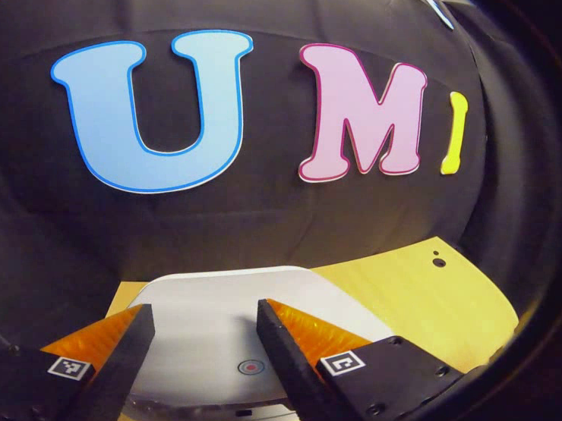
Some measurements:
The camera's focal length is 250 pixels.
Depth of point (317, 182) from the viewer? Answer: 0.493 m
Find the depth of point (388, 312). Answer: 0.550 m
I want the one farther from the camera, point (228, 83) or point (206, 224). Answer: Point (206, 224)
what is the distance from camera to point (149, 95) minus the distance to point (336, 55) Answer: -0.065 m
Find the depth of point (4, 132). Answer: 0.187 m
